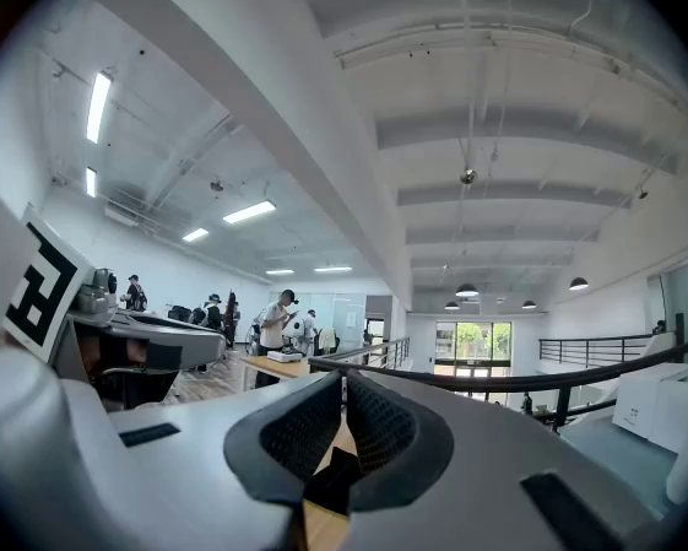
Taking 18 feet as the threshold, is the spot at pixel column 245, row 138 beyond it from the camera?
No
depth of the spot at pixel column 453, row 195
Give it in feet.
9.8 feet
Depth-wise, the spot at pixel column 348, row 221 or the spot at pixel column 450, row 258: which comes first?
The spot at pixel column 348, row 221
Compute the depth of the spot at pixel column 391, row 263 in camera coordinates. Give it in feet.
10.2 feet
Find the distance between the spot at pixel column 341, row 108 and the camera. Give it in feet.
4.3 feet
